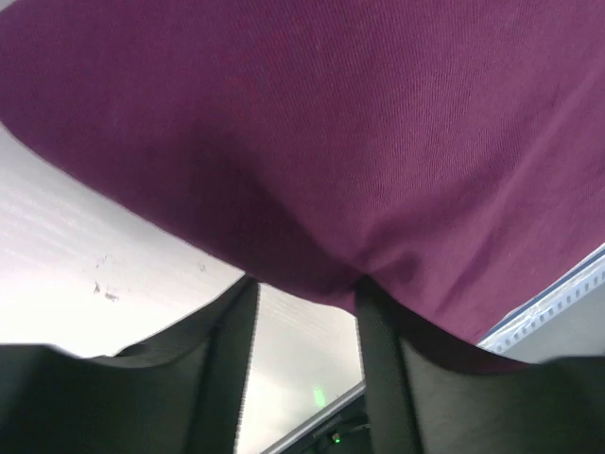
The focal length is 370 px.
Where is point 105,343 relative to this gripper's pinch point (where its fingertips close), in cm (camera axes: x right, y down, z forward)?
(-10.6, 4.0, 4.3)

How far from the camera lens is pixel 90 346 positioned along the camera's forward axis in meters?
0.189

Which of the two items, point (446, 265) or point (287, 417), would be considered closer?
point (446, 265)

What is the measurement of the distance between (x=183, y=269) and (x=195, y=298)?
22 mm

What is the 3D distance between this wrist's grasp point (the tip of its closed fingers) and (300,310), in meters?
0.091

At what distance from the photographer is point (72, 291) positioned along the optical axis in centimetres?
16.5

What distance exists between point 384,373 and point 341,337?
0.603 ft

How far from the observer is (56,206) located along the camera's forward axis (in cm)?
14.0

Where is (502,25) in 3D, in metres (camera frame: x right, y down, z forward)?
(0.053, -0.056, 0.099)

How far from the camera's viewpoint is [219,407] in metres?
0.087

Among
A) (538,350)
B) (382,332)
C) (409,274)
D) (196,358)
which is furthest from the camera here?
(538,350)

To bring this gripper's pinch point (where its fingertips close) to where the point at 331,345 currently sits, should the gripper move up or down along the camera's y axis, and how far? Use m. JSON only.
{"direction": "down", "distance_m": 0.066}

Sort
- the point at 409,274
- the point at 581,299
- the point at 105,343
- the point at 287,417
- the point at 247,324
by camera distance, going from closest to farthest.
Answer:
the point at 247,324
the point at 409,274
the point at 105,343
the point at 287,417
the point at 581,299

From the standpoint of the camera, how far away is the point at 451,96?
0.105m

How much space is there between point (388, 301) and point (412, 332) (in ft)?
0.077

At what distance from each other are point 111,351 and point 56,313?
1.56 inches

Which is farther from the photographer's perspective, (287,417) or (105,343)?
(287,417)

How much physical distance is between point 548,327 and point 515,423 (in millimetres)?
468

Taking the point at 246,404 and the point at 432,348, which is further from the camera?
the point at 246,404

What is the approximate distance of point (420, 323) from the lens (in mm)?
94

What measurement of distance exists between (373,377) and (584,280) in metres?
0.382

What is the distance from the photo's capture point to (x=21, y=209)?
135mm

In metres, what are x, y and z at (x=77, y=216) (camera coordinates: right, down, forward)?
(-0.092, -0.005, 0.145)

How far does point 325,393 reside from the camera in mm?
321

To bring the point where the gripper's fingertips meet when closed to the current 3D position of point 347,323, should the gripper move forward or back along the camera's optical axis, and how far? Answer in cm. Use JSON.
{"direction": "forward", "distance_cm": 11.4}

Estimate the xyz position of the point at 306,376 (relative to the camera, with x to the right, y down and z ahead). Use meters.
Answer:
(-0.002, 0.116, 0.291)

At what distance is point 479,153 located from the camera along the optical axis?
121 mm
